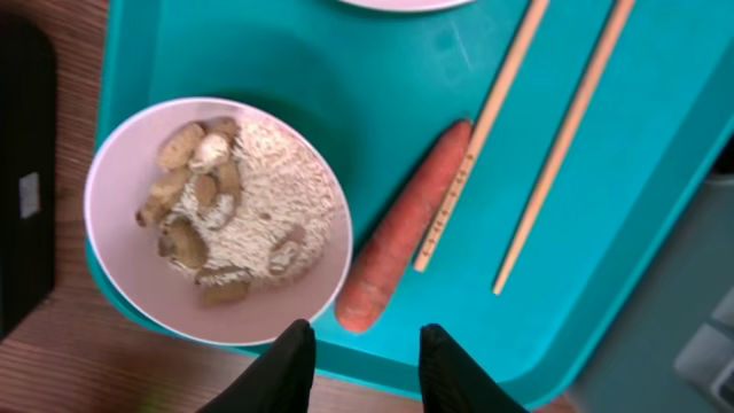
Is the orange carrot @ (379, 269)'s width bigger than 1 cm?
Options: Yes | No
Yes
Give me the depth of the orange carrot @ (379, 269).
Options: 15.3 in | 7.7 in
7.7 in
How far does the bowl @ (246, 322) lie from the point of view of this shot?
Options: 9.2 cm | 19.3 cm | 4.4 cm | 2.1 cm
19.3 cm
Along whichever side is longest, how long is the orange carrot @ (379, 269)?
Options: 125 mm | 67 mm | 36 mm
125 mm
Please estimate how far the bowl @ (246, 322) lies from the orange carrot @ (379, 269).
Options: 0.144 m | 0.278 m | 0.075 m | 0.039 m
0.075 m
